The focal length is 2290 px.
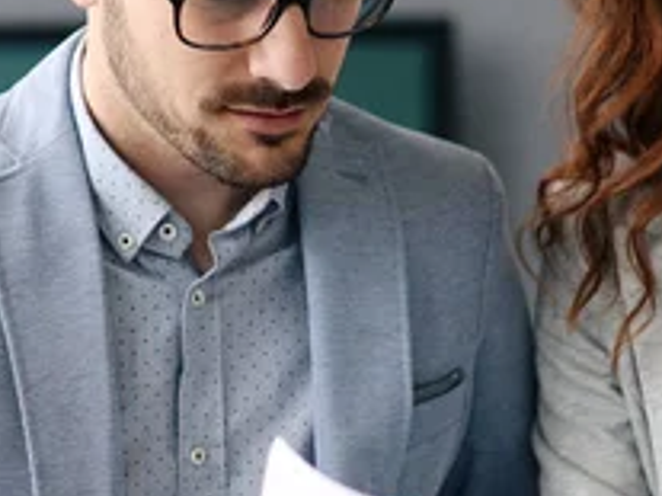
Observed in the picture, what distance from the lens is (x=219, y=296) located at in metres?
1.60

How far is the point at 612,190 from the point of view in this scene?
5.54 ft

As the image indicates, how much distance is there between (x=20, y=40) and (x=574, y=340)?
3.34m

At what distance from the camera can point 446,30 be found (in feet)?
16.0

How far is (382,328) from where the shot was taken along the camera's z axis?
160cm

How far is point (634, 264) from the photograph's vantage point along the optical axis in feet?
5.46

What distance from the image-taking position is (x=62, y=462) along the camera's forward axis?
1501 millimetres

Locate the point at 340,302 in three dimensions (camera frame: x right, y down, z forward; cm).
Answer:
(1, 4, 160)

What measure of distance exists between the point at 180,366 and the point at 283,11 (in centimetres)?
27

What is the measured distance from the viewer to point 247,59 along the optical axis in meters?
1.49

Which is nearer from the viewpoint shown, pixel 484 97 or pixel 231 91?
pixel 231 91

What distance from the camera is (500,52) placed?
194 inches

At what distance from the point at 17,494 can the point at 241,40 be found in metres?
0.33

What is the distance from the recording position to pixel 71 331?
1.53 meters

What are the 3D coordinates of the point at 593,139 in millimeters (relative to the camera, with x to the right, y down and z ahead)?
(196, -81, 1727)

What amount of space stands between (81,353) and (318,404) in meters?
0.17

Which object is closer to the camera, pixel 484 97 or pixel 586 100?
pixel 586 100

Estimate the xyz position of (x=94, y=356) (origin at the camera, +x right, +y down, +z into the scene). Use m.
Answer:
(-0.16, 0.07, 1.53)

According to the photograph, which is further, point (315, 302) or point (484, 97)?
point (484, 97)

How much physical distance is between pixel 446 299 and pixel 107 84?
29 cm

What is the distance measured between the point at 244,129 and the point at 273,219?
0.13 meters
